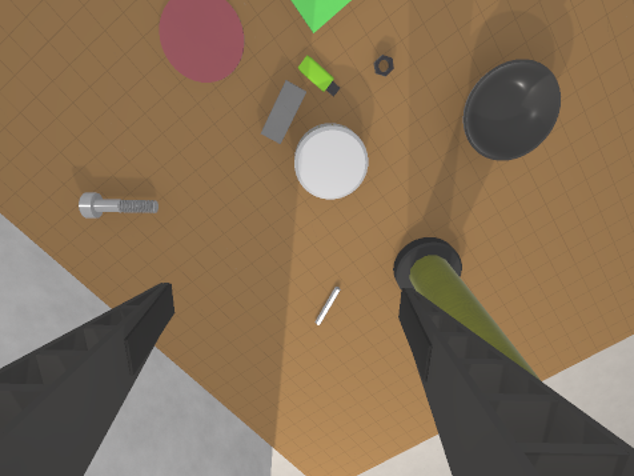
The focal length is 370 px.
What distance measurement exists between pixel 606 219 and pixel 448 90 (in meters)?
0.291

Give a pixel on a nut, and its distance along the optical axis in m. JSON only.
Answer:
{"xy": [377, 66], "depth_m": 0.402}

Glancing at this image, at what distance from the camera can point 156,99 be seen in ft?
1.355

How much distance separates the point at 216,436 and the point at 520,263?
2.170 ft

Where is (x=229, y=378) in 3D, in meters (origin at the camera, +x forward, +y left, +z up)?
(0.583, 0.138, -0.220)

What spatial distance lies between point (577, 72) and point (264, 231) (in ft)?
1.364

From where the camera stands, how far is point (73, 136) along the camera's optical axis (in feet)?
1.393

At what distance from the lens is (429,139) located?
1.467 ft

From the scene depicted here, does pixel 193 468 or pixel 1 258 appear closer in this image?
pixel 1 258

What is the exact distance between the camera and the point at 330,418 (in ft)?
2.062

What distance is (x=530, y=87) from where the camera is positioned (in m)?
0.418

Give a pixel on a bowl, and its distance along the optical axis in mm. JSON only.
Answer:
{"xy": [512, 110], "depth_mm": 434}

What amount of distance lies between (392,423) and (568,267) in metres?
0.375

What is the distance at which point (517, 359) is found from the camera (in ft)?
0.994

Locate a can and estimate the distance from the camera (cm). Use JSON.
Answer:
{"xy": [330, 160], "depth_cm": 41.6}

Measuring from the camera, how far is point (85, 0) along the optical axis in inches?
14.63

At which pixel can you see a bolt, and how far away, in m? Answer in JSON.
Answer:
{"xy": [100, 204], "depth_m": 0.437}

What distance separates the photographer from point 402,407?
0.627m

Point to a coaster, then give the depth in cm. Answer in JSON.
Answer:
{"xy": [201, 35], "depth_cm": 38.6}

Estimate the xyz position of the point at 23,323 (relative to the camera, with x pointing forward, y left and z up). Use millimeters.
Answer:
(557, 448, -129)

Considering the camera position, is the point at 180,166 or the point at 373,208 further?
the point at 373,208

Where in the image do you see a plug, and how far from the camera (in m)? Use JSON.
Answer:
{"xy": [318, 75], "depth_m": 0.404}

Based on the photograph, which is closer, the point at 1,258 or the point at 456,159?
the point at 456,159
